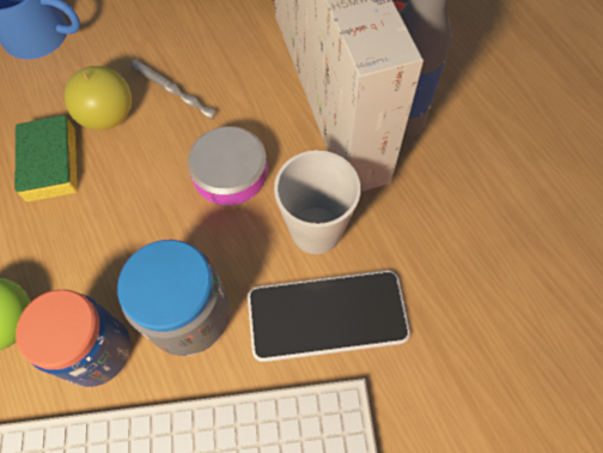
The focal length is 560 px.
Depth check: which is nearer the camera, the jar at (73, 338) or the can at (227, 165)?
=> The jar, I think.
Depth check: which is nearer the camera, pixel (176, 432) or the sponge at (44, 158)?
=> Pixel (176, 432), I think.
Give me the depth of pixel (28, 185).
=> It's roughly 597 mm from the lens.
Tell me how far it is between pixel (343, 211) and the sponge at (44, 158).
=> About 331 mm.
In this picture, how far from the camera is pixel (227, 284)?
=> Maybe 579 mm.
